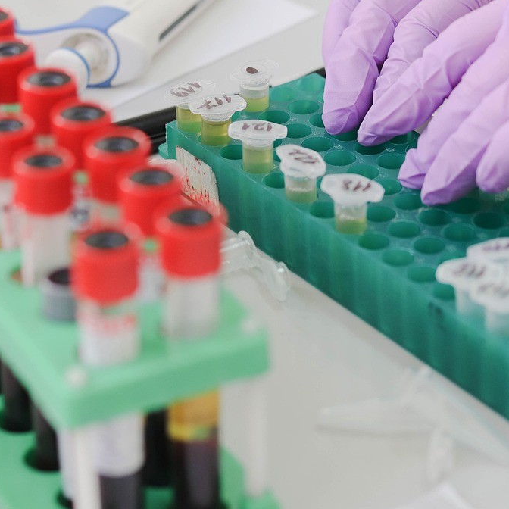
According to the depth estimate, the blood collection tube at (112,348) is 44 centimetres from the camera.
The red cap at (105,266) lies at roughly 44 centimetres from the camera.
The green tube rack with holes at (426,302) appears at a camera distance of 56 centimetres.
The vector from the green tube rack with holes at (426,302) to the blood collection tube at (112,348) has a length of 15 centimetres.
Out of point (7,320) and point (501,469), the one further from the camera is point (501,469).
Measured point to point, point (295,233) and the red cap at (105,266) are 18 centimetres apart.
